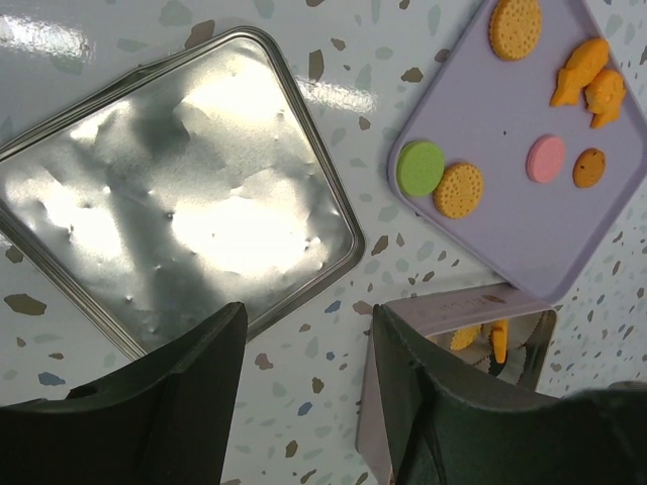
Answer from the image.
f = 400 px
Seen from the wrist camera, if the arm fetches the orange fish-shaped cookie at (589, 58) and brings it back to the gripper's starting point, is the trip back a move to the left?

Yes.

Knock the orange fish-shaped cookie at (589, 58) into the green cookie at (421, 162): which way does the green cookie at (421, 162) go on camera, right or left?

Left.

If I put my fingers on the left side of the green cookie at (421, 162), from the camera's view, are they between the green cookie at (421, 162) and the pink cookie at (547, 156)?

No.

